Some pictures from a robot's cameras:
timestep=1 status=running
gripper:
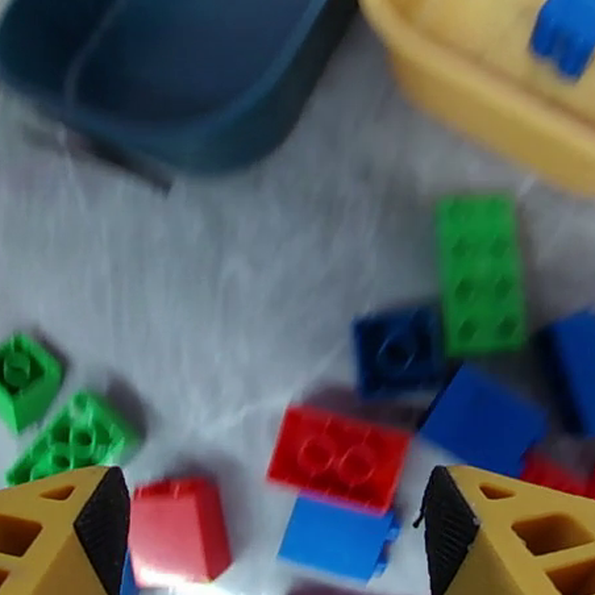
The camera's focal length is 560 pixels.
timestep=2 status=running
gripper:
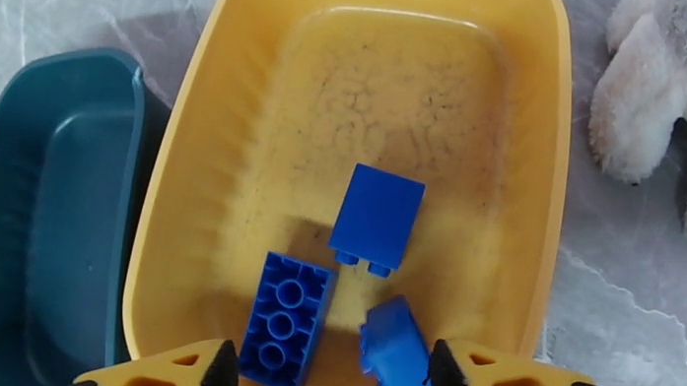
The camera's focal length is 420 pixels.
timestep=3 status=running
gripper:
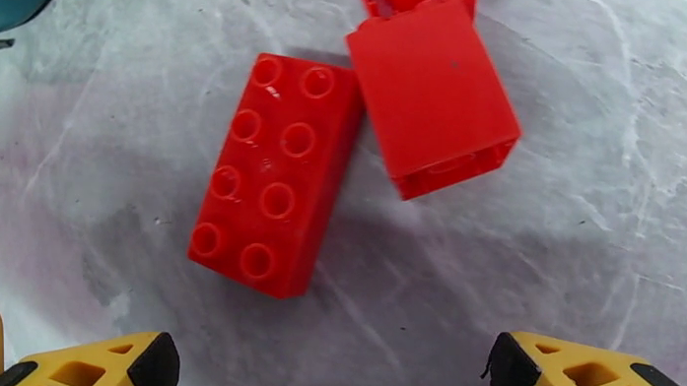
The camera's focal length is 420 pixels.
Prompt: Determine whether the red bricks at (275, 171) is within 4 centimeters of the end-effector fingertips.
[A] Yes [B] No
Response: B

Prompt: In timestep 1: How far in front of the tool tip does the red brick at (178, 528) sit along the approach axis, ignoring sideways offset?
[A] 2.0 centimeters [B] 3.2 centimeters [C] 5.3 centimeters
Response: C

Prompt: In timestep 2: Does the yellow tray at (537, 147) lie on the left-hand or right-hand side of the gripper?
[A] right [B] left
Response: A

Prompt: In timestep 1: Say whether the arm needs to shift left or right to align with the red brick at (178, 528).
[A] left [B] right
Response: A

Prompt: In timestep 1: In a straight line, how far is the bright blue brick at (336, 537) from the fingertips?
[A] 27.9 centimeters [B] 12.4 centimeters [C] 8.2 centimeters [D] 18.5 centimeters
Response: B

